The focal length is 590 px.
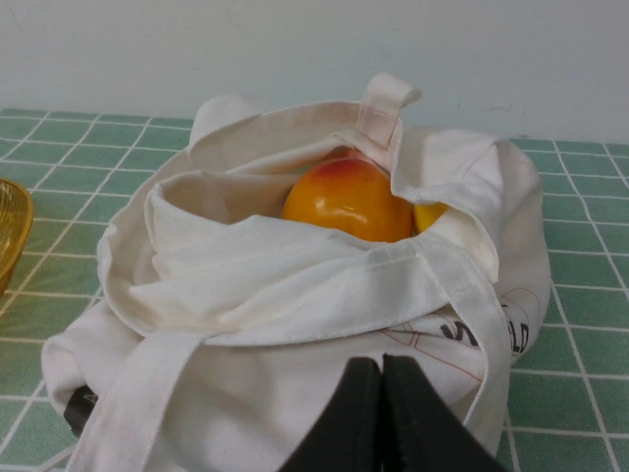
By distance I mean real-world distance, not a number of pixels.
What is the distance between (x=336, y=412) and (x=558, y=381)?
0.896 feet

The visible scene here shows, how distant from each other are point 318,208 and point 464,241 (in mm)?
84

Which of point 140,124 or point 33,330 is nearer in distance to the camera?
point 33,330

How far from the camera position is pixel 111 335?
0.285 metres

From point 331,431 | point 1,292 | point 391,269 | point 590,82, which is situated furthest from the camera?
point 590,82

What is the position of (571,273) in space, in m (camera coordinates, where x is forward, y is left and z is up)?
(0.397, -0.175, -0.026)

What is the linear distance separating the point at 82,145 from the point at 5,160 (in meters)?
0.062

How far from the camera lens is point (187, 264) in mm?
296

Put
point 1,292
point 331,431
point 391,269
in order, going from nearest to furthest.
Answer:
point 331,431
point 391,269
point 1,292

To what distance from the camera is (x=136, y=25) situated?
55.0 cm

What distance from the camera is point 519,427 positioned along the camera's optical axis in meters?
0.291

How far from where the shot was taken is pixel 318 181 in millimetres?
340

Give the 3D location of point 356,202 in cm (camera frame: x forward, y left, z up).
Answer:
(32.5, -2.3, 1.9)

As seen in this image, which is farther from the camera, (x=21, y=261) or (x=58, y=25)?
(x=58, y=25)

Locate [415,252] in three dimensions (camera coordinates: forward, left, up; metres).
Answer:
(0.275, -0.047, -0.008)

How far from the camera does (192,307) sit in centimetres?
27.7

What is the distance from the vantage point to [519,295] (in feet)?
0.981

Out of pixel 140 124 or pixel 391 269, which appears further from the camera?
pixel 140 124

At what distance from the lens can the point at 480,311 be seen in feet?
0.833

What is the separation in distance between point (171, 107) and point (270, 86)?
0.323 feet

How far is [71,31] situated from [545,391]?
0.503m

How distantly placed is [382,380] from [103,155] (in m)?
0.482

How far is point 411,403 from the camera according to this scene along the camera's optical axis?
0.272ft
